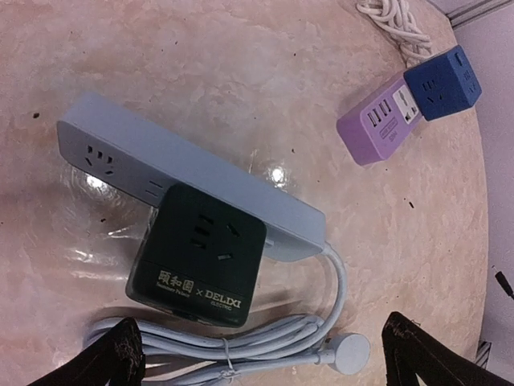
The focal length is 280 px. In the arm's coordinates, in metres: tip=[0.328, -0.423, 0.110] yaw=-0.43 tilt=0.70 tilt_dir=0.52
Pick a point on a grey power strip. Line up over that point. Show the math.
Grey power strip: pixel (106, 140)
Going straight down, the gripper lands at: (232, 312)
Gap right in the image: about -0.057 m
Gap up in the image: about 0.081 m
Image right, in the arm's axes = (cos(yaw), sin(yaw)) = (cos(-0.43), sin(-0.43)) = (0.909, -0.417)
Image up, in the arm's axes = (-sin(yaw), cos(yaw)) = (0.417, 0.909)
Move = gap right * image right + gap up * image up = -0.057 * (0.909, -0.417) + 0.081 * (0.417, 0.909) = (-0.018, 0.097) m
Target = tip + move = (0.328, -0.423) + (-0.018, 0.097) = (0.310, -0.326) m
Distance to move = sqrt((-0.018)^2 + 0.097^2) = 0.099 m
Already lined up (within 0.02 m)? 0.099 >= 0.02, so no
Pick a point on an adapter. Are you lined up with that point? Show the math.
Adapter: pixel (377, 125)
Going straight down, the gripper lands at: (232, 312)
Gap right in the image: about 0.147 m
Gap up in the image: about 0.120 m
Image right, in the arm's axes = (cos(yaw), sin(yaw)) = (cos(-0.43), sin(-0.43)) = (0.909, -0.417)
Image up, in the arm's axes = (-sin(yaw), cos(yaw)) = (0.417, 0.909)
Move = gap right * image right + gap up * image up = 0.147 * (0.909, -0.417) + 0.120 * (0.417, 0.909) = (0.184, 0.048) m
Target = tip + move = (0.328, -0.423) + (0.184, 0.048) = (0.512, -0.375) m
Distance to move = sqrt(0.184^2 + 0.048^2) = 0.190 m
Lined up (within 0.02 m)? 0.190 >= 0.02, so no
